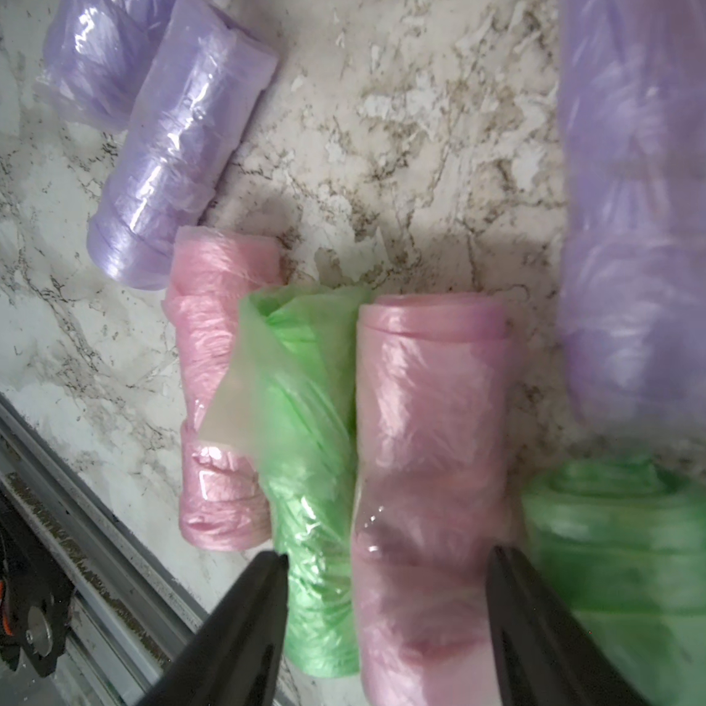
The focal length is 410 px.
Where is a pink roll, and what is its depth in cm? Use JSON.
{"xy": [223, 265], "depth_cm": 13.7}
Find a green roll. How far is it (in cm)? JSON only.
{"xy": [626, 525], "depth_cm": 8.3}
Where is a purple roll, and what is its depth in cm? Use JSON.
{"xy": [671, 304], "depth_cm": 7.1}
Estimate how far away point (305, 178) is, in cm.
15.3
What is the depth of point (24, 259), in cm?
27.2
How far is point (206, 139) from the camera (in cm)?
14.9
